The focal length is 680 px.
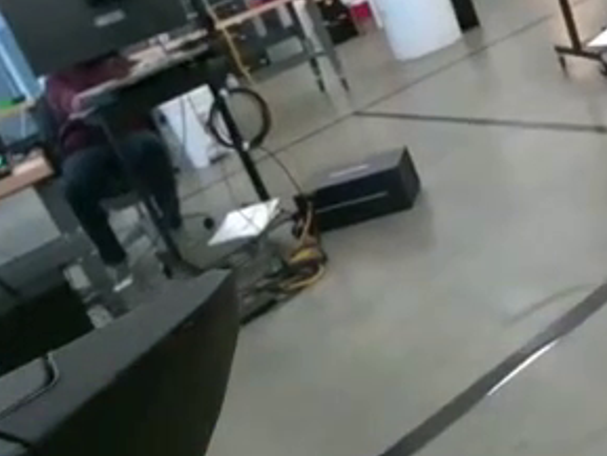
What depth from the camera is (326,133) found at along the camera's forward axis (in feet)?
13.812

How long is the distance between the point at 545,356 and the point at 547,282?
316 millimetres

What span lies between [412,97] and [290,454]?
2.959m

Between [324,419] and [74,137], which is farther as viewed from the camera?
[74,137]

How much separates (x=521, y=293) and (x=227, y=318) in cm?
181.8

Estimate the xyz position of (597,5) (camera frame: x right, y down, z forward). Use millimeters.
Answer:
(1973, -1498, 4270)

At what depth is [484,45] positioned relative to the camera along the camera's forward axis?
15.986ft

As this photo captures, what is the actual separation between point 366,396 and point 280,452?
0.243m

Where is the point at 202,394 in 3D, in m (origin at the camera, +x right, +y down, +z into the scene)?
(-0.013, 0.022, 0.096)

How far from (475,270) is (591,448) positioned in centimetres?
84.5

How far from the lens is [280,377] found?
197.5 cm

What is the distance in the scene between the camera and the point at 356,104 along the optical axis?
4601mm

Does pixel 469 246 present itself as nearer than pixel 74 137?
Yes

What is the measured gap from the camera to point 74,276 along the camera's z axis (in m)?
2.838

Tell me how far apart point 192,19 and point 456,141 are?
53.85 inches

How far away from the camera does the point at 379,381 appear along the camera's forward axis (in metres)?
1.755

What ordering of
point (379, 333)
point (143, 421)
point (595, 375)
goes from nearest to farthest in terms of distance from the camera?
point (143, 421) < point (595, 375) < point (379, 333)

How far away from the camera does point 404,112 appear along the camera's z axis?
395.3cm

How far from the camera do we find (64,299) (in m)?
2.548

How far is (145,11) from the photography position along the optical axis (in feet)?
9.872

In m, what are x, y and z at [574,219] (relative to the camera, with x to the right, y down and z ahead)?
(0.848, -0.025, 2.036)

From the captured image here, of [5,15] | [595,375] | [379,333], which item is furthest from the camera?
[5,15]

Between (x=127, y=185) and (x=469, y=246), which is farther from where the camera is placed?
(x=127, y=185)
